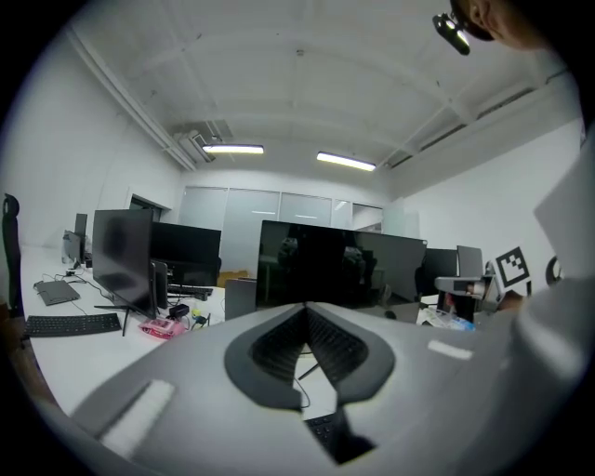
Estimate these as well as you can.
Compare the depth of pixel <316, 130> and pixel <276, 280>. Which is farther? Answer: It would be pixel <316, 130>.
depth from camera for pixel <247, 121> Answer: 2.31 m from the camera.
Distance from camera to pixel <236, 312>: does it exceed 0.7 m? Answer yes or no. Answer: no
